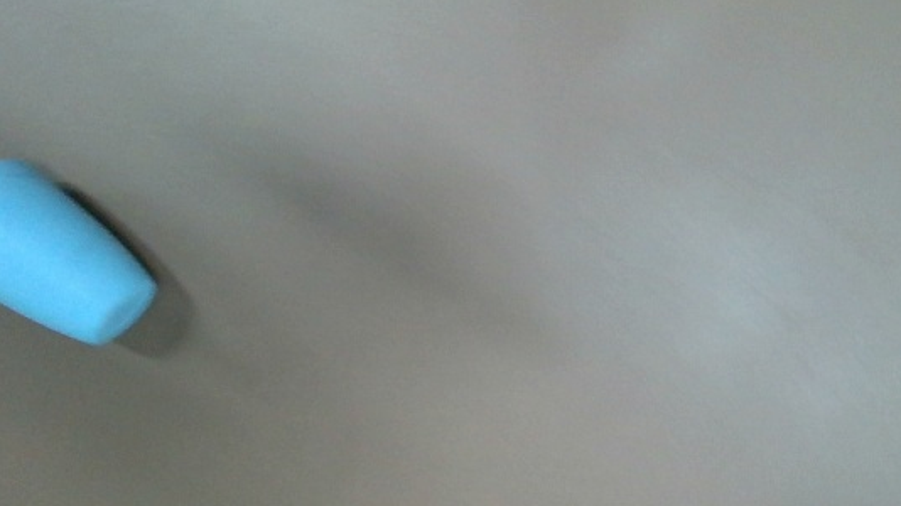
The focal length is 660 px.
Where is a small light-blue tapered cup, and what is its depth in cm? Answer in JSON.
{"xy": [68, 274], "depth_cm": 38.3}
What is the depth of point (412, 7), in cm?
42.1
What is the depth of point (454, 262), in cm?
44.1
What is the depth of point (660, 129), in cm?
42.9
